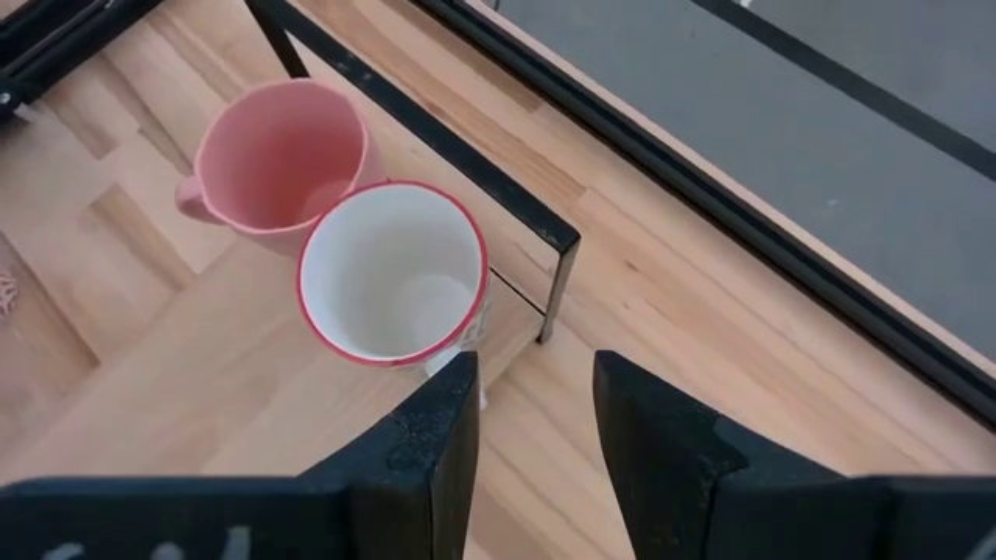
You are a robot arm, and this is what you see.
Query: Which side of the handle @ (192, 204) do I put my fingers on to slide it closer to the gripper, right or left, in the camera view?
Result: Left
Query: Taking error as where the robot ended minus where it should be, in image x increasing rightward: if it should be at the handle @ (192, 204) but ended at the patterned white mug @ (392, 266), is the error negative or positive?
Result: Positive
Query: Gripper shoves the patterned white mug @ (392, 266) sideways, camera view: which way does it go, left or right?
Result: Left
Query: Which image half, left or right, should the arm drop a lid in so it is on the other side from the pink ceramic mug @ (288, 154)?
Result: Right
